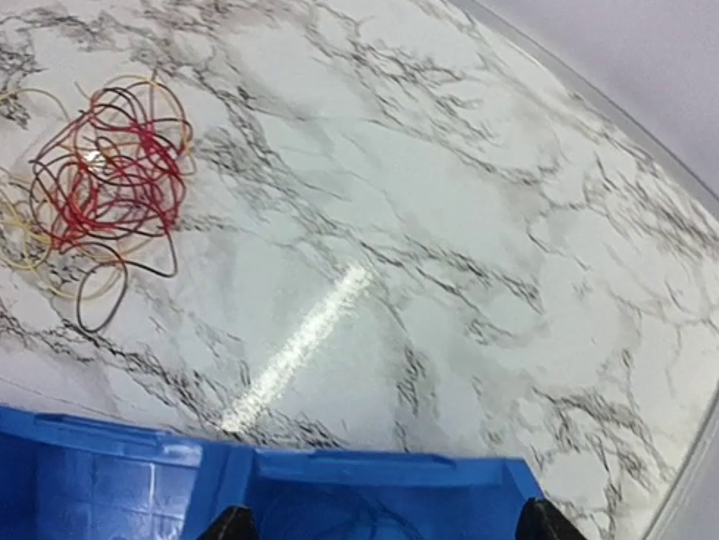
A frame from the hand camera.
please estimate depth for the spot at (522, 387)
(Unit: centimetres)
The camera is 31.5cm from the spot at (522, 387).
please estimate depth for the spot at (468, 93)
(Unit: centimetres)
The camera is 37.2cm from the spot at (468, 93).
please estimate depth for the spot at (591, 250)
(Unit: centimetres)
The camera is 34.7cm from the spot at (591, 250).
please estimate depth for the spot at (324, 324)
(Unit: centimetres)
The camera is 31.4cm from the spot at (324, 324).
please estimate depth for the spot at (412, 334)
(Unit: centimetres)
The camera is 31.7cm from the spot at (412, 334).
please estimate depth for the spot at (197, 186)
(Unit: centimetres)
The camera is 33.0cm from the spot at (197, 186).
